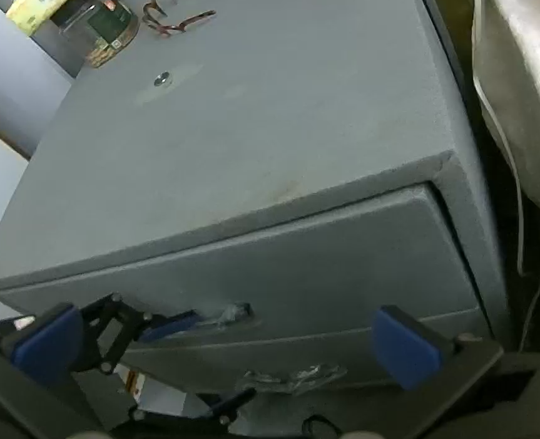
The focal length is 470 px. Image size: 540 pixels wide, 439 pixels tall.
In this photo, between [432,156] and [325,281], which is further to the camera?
[325,281]

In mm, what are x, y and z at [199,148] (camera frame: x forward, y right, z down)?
(341, -52, -54)

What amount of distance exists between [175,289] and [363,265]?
0.512 feet

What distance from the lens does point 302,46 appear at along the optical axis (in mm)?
342

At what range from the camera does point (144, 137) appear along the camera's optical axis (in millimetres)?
402

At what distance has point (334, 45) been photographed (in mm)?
320

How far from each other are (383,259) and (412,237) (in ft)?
0.105

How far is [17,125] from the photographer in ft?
2.311

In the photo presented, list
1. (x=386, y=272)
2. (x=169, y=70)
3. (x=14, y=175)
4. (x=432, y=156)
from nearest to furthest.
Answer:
(x=432, y=156), (x=386, y=272), (x=169, y=70), (x=14, y=175)

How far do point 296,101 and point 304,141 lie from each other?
0.136 feet

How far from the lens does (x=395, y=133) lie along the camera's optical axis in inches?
9.63

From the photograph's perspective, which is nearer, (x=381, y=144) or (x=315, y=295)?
(x=381, y=144)

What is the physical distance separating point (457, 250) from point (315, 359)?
0.243 metres

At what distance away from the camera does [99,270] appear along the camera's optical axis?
14.40 inches

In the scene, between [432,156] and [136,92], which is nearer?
[432,156]

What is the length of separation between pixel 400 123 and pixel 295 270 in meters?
0.130

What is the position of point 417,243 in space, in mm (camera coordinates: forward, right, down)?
(286, 94, 16)

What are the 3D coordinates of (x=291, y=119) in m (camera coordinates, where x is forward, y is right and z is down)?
(0.300, 0.014, -0.065)

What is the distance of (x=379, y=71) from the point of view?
278 millimetres

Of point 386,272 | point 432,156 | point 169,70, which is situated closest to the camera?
point 432,156

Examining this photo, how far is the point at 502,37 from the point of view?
1.006 ft

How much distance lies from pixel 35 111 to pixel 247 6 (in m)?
0.499

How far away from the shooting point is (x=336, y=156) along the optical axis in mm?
260
